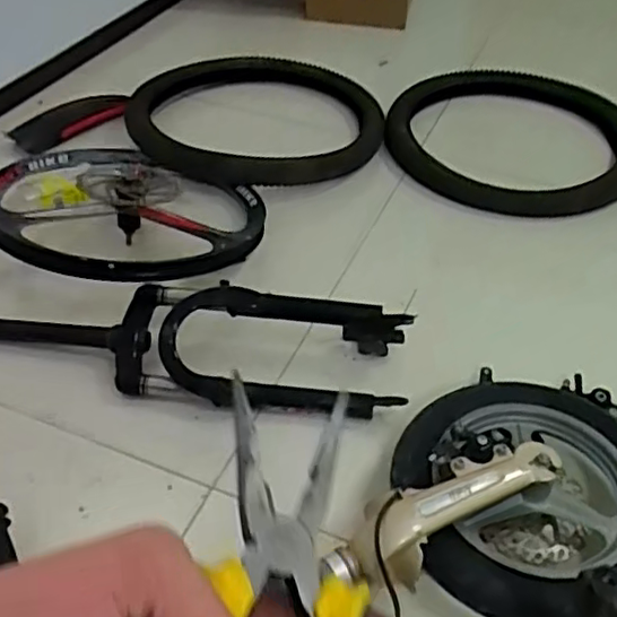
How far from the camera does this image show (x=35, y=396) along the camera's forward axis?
901mm

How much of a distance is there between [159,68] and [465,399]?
1126 millimetres

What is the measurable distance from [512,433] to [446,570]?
206 millimetres

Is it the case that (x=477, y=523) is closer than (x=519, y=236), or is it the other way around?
(x=477, y=523)

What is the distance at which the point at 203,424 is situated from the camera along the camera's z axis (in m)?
0.87

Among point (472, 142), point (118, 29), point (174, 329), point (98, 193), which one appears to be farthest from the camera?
point (118, 29)

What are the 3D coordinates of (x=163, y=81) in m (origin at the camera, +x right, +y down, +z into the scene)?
(-0.289, -0.452, 1.405)

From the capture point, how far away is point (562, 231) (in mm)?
1185

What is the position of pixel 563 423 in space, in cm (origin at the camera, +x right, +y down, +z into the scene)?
(29.6, 13.3, 80.1)

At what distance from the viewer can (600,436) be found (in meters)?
0.78

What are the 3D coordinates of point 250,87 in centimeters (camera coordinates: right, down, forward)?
(-12.4, -47.1, 149.5)

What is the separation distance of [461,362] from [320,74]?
2.781 ft

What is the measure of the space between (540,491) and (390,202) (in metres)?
0.63

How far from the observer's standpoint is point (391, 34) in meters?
1.77

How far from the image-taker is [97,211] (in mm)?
1032

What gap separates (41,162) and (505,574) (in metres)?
0.89

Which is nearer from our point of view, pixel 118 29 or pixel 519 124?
pixel 519 124

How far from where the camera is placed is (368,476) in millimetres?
869

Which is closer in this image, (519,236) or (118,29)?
(519,236)

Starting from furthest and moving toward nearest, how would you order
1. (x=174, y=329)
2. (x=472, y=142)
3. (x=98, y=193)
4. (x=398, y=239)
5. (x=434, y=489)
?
1. (x=472, y=142)
2. (x=398, y=239)
3. (x=98, y=193)
4. (x=174, y=329)
5. (x=434, y=489)

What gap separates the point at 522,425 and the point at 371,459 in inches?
7.46

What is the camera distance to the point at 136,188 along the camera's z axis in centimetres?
105.2

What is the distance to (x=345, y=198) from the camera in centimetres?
124.2
